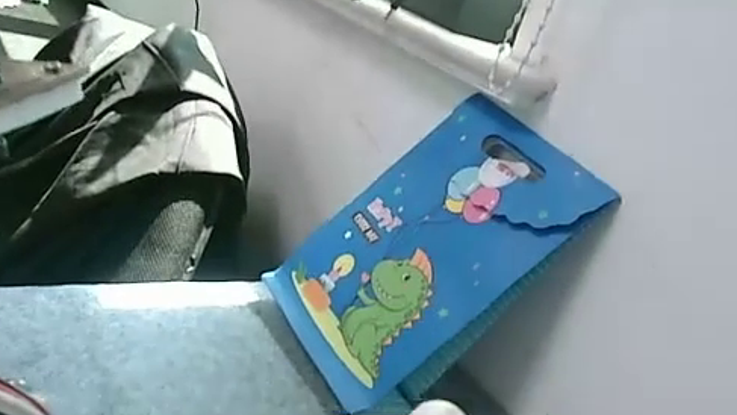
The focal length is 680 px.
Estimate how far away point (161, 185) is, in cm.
65.1
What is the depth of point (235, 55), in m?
0.913
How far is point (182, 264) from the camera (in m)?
0.656
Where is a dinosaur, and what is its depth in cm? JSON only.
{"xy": [389, 309], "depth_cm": 53.1}
